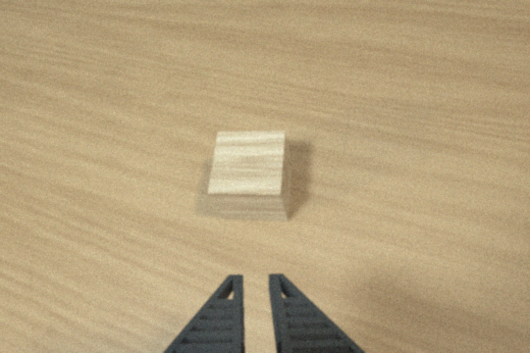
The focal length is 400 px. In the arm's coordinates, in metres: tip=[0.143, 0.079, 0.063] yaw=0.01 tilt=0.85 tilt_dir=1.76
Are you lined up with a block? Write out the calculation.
Block: at (251, 176)
Where the gripper would land if lowered straight down: (291, 326)
Error right in the picture ≈ -0.011 m
Error up in the picture ≈ 0.067 m
Picture right, in the arm's axes = (cos(yaw), sin(yaw)) = (cos(0.01), sin(0.01)) = (1.000, 0.010)
Picture up, in the arm's axes = (-sin(yaw), cos(yaw)) = (-0.010, 1.000)
Move = error right × picture right + error up × picture up = -0.011 × (1.000, 0.010) + 0.067 × (-0.010, 1.000) = (-0.012, 0.067) m
Target = tip + move = (0.143, 0.079) + (-0.012, 0.067) = (0.131, 0.146) m
Distance to move = √((-0.012)² + 0.067²) = 0.068 m
Lined up (within 0.02 m)? 0.068 ≥ 0.02, so no
